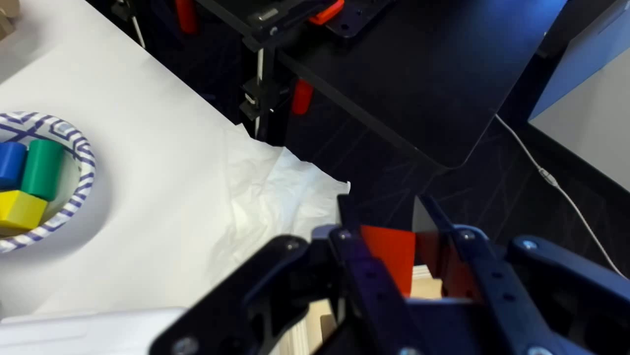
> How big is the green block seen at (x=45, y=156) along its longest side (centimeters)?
Best guess, 6.1 cm.
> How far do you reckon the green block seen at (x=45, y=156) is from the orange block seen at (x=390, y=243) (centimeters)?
38.2 cm
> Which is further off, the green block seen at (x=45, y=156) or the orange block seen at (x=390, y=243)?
Probably the green block.
